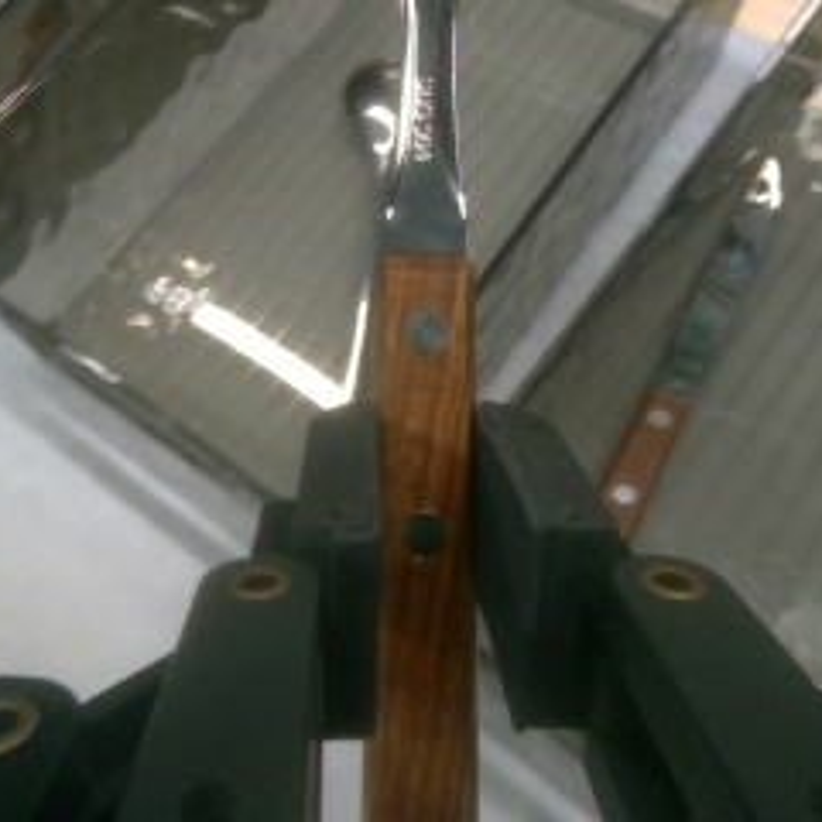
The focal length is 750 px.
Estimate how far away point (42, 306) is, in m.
0.284
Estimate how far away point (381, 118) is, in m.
0.295
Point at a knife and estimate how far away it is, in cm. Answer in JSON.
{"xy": [422, 744], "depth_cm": 8.5}
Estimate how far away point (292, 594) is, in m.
0.064
